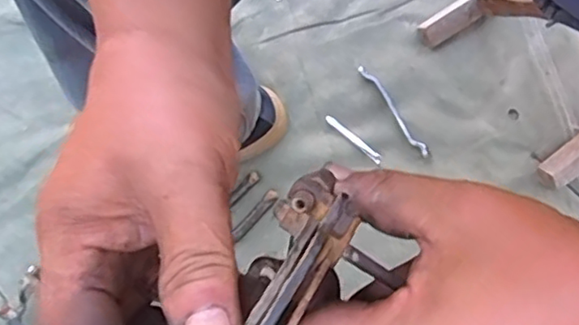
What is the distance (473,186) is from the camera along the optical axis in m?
0.218

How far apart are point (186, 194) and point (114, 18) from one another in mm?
75

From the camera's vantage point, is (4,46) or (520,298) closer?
(520,298)

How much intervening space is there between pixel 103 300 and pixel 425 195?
0.385 ft

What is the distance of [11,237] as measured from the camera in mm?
735

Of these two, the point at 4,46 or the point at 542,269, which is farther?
the point at 4,46

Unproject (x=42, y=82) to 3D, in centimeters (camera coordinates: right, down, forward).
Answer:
(-30.6, -10.1, 80.5)

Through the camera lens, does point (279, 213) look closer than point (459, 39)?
Yes

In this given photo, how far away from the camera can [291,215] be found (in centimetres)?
22.6

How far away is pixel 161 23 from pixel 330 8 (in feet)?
1.942

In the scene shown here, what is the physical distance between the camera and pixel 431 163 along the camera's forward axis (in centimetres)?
73.0

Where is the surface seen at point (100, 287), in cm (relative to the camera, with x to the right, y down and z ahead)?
(-6.3, 4.2, 21.9)

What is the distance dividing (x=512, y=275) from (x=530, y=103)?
0.595 metres

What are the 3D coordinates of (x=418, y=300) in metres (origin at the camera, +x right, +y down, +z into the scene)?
(0.041, 0.044, 0.194)

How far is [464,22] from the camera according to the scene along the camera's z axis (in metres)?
0.758

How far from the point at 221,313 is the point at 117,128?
0.071m

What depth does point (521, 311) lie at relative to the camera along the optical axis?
0.195 meters

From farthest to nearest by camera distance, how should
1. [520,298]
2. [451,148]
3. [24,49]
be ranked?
[24,49] > [451,148] > [520,298]

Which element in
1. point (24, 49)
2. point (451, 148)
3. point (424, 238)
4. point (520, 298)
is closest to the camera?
point (520, 298)

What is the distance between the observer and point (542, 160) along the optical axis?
2.364 ft

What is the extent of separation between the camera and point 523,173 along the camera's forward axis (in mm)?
709

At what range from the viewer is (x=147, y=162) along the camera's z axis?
0.206 metres
